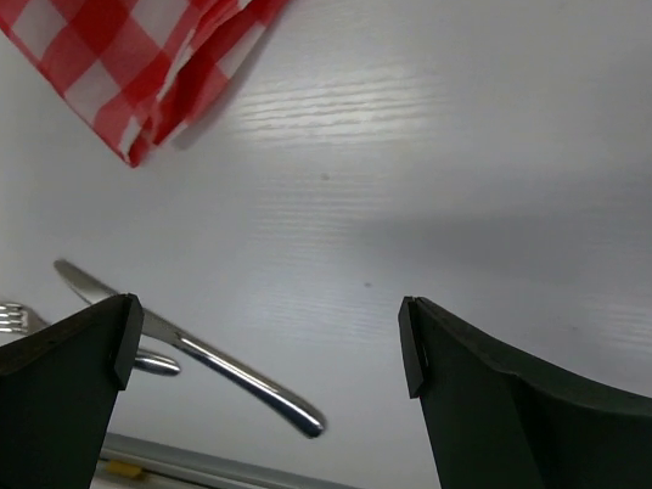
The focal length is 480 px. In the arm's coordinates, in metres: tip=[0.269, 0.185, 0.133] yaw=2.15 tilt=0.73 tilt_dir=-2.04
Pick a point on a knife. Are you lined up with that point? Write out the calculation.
Knife: pixel (288, 404)
Spot straight below the gripper: (368, 231)
Error right in the picture ≈ -0.046 m
Error up in the picture ≈ -0.116 m
Picture right, in the arm's axes = (cos(yaw), sin(yaw)) = (cos(2.15), sin(2.15)) = (-0.547, 0.837)
Picture up, in the arm's axes = (-sin(yaw), cos(yaw)) = (-0.837, -0.547)
Move = error right × picture right + error up × picture up = -0.046 × (-0.547, 0.837) + (-0.116) × (-0.837, -0.547) = (0.122, 0.025) m
New position = tip + move = (0.269, 0.185) + (0.122, 0.025) = (0.391, 0.210) m
Distance to move = √(0.122² + 0.025²) = 0.125 m
Lined up (within 0.02 m)? 0.125 ≥ 0.02, so no
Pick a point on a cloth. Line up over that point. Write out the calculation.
Cloth: pixel (139, 39)
Spot straight below the gripper: (368, 231)
Error right in the picture ≈ -0.129 m
Error up in the picture ≈ 0.101 m
Picture right, in the arm's axes = (cos(yaw), sin(yaw)) = (cos(2.15), sin(2.15)) = (-0.547, 0.837)
Picture up, in the arm's axes = (-sin(yaw), cos(yaw)) = (-0.837, -0.547)
Move = error right × picture right + error up × picture up = -0.129 × (-0.547, 0.837) + 0.101 × (-0.837, -0.547) = (-0.014, -0.163) m
New position = tip + move = (0.269, 0.185) + (-0.014, -0.163) = (0.255, 0.022) m
Distance to move = √((-0.014)² + (-0.163)²) = 0.164 m
Lined up to begin with (within 0.02 m)? 0.164 ≥ 0.02, so no
